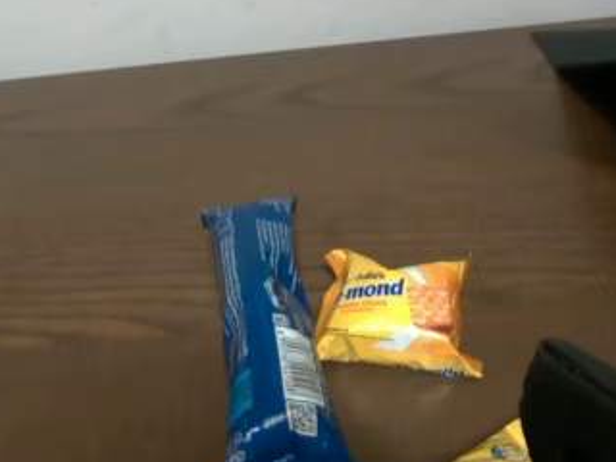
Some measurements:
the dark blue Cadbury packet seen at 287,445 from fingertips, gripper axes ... 2cm right, 12cm down, 8cm forward
